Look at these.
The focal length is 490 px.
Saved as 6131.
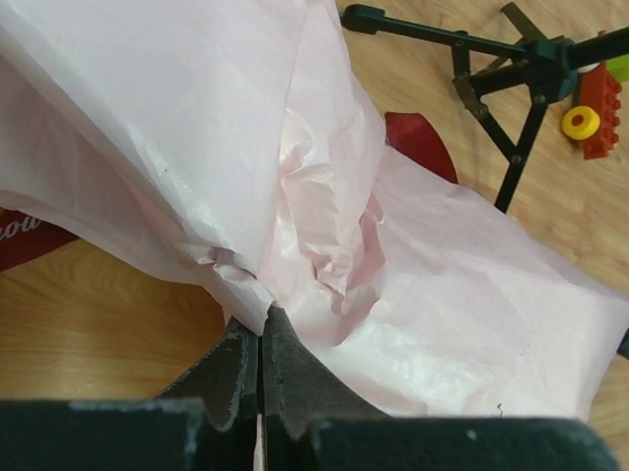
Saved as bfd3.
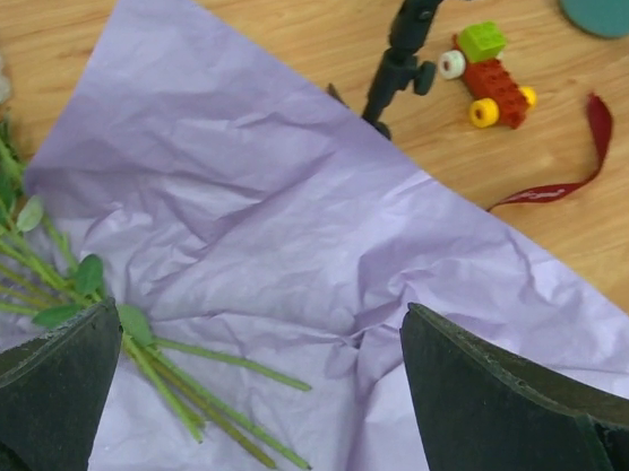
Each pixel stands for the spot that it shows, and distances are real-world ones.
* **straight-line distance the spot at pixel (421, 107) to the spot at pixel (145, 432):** 399 millimeters.
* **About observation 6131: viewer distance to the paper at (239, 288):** 113 millimeters.
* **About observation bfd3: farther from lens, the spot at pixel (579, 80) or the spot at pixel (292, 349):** The spot at pixel (579, 80).
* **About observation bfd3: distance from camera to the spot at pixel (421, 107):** 516 millimeters.
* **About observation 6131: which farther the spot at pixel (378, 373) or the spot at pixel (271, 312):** The spot at pixel (378, 373).
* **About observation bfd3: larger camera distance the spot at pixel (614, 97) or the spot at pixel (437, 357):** The spot at pixel (614, 97).
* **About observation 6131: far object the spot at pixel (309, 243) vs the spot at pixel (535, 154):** The spot at pixel (535, 154).
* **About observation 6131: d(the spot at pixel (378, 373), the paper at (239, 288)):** 67 millimeters.
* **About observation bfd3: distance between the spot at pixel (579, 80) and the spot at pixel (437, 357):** 556 millimeters.
